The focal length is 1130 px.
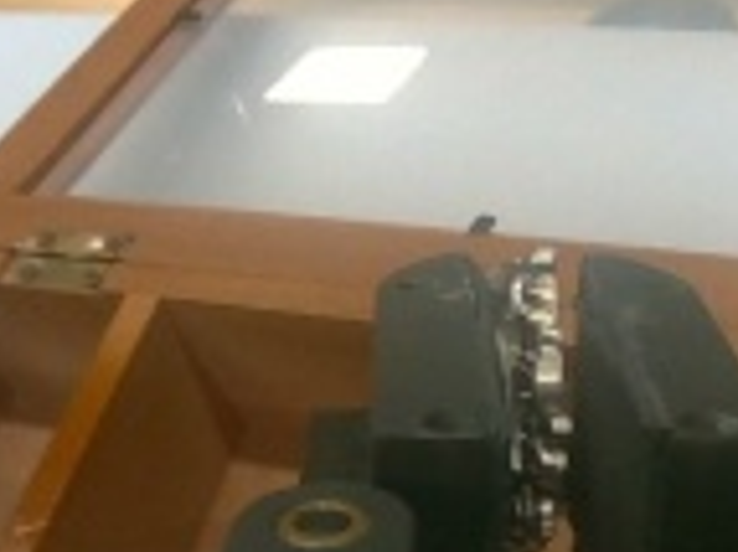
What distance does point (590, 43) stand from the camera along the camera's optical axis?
30.4cm

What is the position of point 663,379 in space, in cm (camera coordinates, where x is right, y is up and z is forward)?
(2.2, -0.8, 8.4)

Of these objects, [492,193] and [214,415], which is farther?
[492,193]

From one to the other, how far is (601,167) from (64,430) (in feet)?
0.462

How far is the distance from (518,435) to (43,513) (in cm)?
12.1

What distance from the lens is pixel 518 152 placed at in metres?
0.282

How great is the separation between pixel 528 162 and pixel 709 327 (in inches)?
7.45

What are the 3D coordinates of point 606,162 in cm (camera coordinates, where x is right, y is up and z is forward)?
(5.9, 2.7, 27.3)

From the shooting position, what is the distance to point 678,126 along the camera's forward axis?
0.276 meters

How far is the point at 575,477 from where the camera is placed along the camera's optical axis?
97mm

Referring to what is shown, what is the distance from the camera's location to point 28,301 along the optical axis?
236mm

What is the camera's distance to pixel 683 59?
0.292m

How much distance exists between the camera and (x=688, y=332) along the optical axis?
0.301 ft

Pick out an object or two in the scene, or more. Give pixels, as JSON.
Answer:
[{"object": "small silvery chain", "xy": [539, 374]}]

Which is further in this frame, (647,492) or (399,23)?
(399,23)

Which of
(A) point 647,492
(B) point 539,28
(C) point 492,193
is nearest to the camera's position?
(A) point 647,492

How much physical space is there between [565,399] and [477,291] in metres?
0.013

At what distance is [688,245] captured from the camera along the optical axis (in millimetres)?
248
